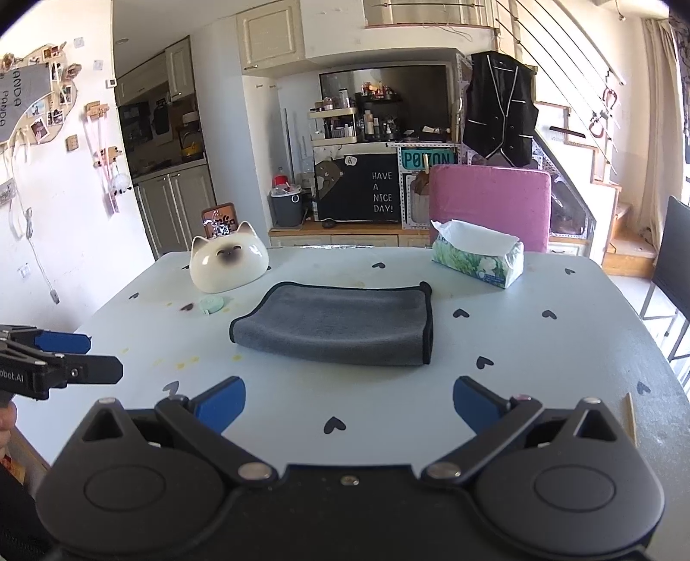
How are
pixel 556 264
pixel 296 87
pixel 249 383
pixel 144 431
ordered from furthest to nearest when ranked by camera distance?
pixel 296 87 → pixel 556 264 → pixel 249 383 → pixel 144 431

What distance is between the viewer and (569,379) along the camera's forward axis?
34.9 centimetres

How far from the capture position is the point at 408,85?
196.7 centimetres

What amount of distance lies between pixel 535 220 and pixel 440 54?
4.070ft

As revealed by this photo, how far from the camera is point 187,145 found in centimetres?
219.0

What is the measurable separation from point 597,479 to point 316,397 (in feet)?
1.198

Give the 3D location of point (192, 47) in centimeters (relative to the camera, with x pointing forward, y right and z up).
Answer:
(161.0, -118.6, 188.0)

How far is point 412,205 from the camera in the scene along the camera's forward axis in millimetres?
2041

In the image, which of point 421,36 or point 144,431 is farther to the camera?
point 421,36

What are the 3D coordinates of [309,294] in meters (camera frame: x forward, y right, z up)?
(0.570, -0.075, 0.010)

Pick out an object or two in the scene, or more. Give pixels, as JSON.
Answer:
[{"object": "thin wooden stick", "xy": [631, 417]}]

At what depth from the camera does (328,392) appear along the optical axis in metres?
0.392

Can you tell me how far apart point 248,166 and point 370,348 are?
2.140 metres

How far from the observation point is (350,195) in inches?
85.90

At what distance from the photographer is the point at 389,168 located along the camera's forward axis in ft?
6.506

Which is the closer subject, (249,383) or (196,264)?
(249,383)

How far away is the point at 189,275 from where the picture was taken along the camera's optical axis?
2.371ft

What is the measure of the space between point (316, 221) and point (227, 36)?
1.627 metres
